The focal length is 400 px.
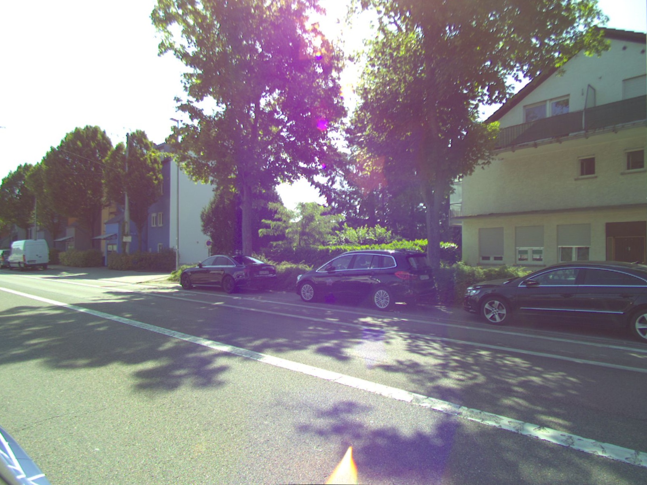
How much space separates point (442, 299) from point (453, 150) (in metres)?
4.48

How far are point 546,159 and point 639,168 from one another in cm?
336

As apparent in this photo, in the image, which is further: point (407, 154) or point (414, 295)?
point (407, 154)

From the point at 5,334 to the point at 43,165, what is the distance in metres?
38.6

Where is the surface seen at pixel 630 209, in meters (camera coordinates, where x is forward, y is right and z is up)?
(15.00, 11.42, 1.20)

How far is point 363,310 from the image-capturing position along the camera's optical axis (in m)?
11.1

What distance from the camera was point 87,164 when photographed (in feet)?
123

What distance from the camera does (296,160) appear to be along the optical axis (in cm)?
2077

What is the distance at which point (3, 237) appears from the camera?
7041 cm

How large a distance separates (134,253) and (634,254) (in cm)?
3184

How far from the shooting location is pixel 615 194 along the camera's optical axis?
15730 mm

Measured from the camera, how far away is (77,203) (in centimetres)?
3723

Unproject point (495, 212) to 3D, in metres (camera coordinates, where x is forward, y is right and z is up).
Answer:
(19.43, 8.28, 1.42)

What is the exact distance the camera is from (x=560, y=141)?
1616cm

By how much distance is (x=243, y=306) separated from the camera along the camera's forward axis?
1155 centimetres

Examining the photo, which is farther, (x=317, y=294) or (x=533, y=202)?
(x=533, y=202)

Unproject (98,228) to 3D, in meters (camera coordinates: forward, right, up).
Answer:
(44.68, -24.92, 1.49)

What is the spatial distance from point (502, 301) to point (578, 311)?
1.44m

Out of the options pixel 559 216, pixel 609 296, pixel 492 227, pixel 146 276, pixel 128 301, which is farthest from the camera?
pixel 146 276

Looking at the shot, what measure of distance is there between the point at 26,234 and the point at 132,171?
33.9m

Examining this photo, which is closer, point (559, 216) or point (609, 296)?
point (609, 296)

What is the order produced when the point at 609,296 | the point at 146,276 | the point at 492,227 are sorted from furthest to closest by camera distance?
the point at 146,276
the point at 492,227
the point at 609,296

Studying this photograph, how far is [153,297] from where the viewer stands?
13.7m
